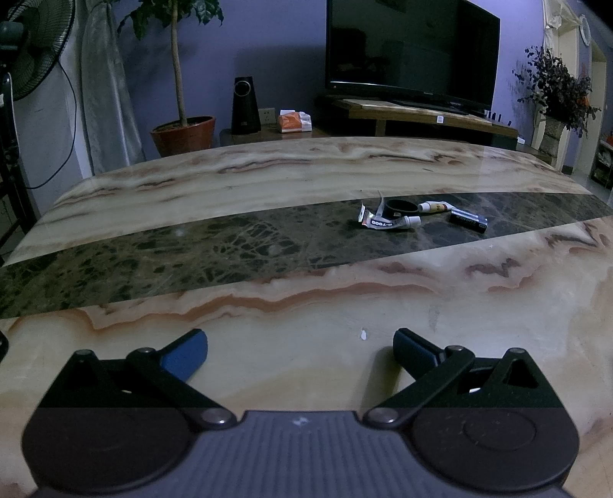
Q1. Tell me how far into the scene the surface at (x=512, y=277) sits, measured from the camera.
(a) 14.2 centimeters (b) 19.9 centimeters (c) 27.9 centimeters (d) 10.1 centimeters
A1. b

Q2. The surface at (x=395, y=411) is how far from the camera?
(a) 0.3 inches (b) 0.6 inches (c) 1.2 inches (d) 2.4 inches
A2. d

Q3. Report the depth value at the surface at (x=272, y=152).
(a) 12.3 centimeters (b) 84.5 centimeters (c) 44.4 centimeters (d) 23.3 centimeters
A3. c

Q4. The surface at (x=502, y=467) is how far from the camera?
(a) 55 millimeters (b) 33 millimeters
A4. b

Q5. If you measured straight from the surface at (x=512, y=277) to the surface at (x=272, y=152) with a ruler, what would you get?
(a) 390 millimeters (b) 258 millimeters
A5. a

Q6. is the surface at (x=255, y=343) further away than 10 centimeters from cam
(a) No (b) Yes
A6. b

